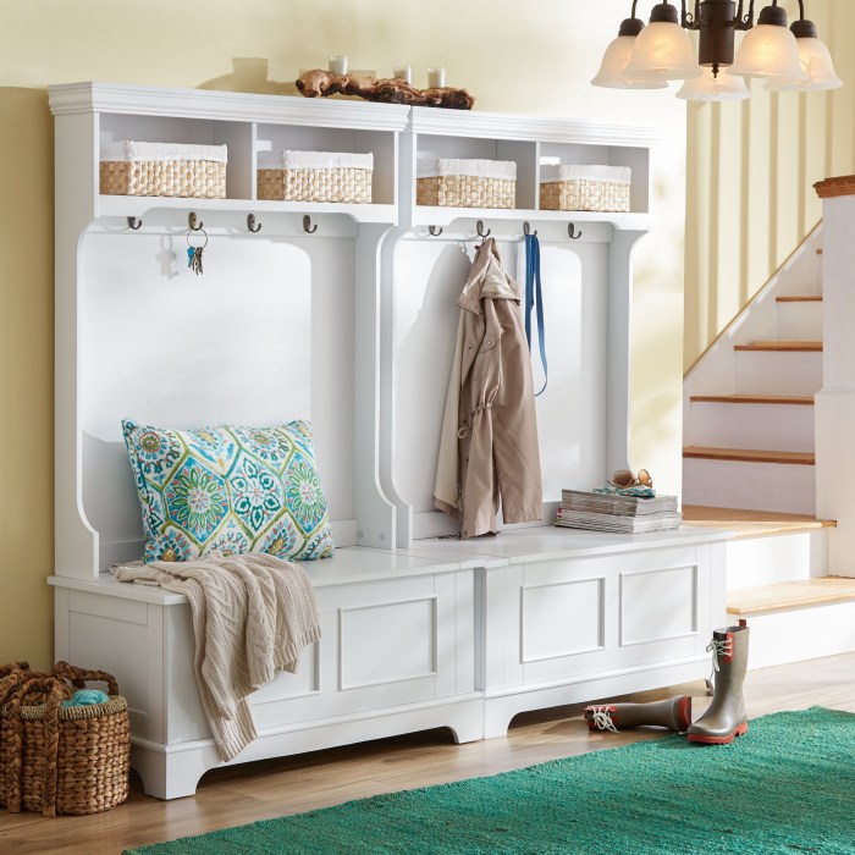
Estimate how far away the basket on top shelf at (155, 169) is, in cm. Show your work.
Endpoints: (99, 167), (226, 172)
Actual size ≈ 31.8 cm
Apparent size = √((226 − 99)² + (172 − 167)²) = 127 px
Focal length ≈ 1580 px
Depth = focal length × actual size ÷ apparent size = 1580 × 31.8 ÷ 127 = 395.6 cm
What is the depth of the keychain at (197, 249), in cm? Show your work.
Endpoints: (200, 228), (195, 274)
Actual size ≈ 12.2 cm
Apparent size = √((200 − 195)² + (274 − 228)²) = 46 px
Depth = focal length × actual size ÷ apparent size = 1580 × 12.2 ÷ 46 = 419.0 cm
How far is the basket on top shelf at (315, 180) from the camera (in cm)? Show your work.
Endpoints: (256, 175), (372, 178)
Actual size ≈ 31.1 cm
Apparent size = √((372 − 256)² + (178 − 175)²) = 116 px
Depth = focal length × actual size ÷ apparent size = 1580 × 31.1 ÷ 116 = 423.6 cm
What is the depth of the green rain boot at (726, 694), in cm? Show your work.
Endpoints: (719, 629), (716, 744)
Actual size ≈ 31.0 cm
Apparent size = √((719 − 716)² + (744 − 629)²) = 115 px
Depth = focal length × actual size ÷ apparent size = 1580 × 31.0 ÷ 115 = 425.9 cm
